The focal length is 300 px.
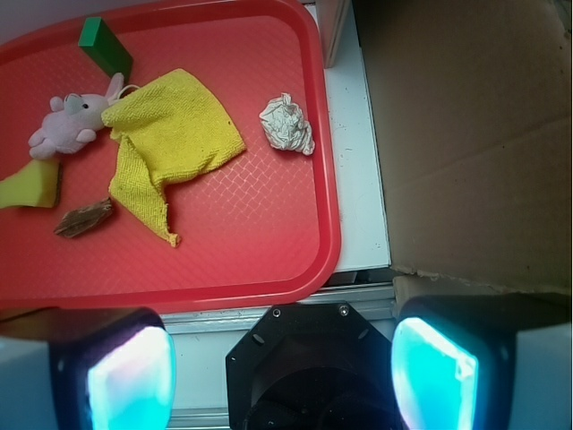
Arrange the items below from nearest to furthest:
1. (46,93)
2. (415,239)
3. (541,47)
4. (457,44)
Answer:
(541,47) < (457,44) < (415,239) < (46,93)

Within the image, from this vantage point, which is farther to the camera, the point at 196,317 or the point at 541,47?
the point at 196,317

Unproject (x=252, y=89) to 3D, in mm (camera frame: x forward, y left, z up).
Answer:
(290, 19, 129)

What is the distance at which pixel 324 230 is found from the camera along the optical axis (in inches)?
10.84

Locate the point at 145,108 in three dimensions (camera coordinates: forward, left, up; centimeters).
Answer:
(27.0, 11.8, 10.3)

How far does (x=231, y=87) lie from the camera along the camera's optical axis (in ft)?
0.955

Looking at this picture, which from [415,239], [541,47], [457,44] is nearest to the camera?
[541,47]

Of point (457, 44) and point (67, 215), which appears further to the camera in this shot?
point (67, 215)

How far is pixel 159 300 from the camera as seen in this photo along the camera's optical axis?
0.271 m

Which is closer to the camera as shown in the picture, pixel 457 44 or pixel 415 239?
pixel 457 44

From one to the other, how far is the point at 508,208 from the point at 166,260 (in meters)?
0.264

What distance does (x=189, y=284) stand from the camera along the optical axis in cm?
28.0

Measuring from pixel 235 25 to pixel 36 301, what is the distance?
35.1 cm

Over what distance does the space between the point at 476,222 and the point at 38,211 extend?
0.382 meters

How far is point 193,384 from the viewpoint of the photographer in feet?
0.913

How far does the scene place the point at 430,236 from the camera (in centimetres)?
21.2

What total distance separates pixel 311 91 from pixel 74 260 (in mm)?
286

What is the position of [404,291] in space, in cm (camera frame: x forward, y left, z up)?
(26.4, -11.9, -6.5)

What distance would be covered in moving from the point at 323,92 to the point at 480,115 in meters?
0.155

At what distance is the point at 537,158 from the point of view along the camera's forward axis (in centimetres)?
11.7

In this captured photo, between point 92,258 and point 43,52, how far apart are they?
0.238m

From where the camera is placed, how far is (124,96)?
0.286m

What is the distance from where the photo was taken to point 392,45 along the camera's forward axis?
22.9 cm
